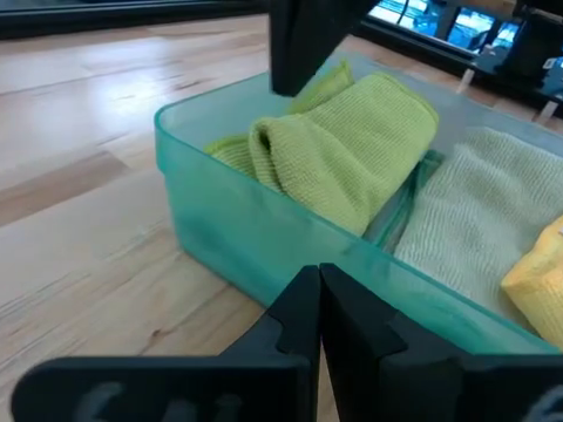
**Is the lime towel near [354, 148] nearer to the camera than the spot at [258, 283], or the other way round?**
The spot at [258, 283]

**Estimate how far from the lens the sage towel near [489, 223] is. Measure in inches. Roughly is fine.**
9 inches

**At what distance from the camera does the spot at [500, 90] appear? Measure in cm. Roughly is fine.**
50 centimetres

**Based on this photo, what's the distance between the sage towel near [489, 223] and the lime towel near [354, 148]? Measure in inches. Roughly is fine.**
4 inches

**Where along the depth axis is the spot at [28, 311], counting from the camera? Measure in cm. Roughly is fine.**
15 centimetres

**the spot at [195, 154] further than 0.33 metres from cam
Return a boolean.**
False

